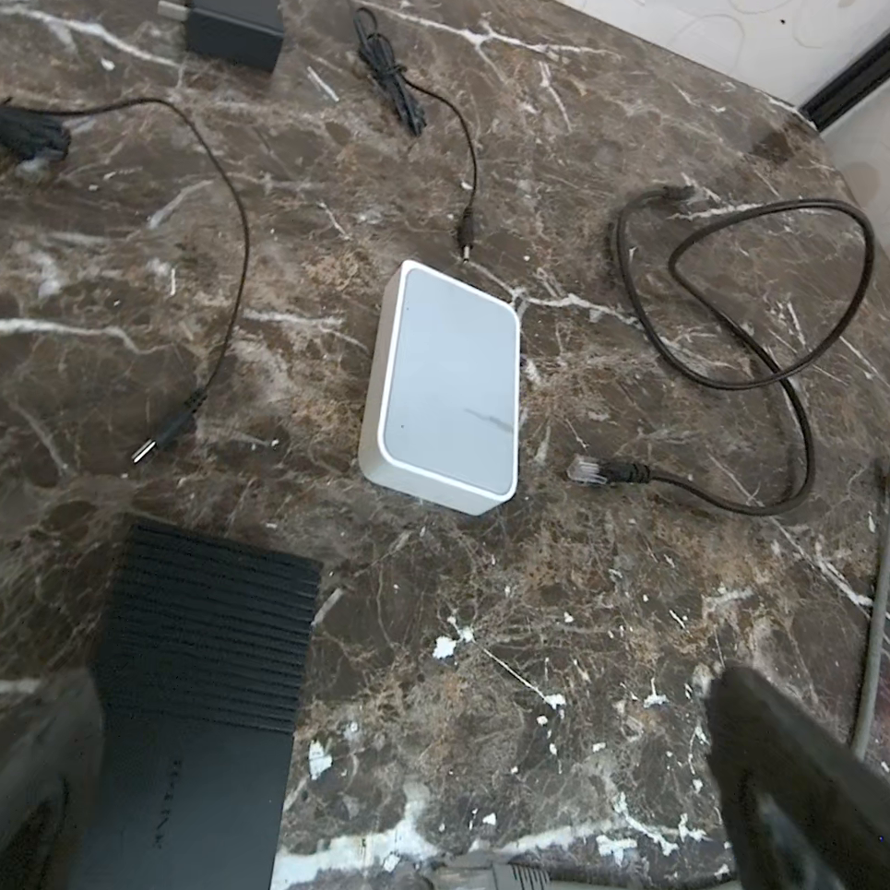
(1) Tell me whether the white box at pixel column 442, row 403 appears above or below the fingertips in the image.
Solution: above
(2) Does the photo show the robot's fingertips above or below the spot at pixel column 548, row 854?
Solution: above
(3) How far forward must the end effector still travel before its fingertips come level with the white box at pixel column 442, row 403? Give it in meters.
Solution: ~0.178 meters
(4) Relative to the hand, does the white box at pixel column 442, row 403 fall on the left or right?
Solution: right
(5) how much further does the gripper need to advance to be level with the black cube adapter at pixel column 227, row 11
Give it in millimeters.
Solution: ~303 millimeters
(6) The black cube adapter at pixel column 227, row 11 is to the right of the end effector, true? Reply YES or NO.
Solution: NO
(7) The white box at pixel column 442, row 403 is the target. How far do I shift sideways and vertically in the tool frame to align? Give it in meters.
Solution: right by 0.022 meters; down by 0.055 meters
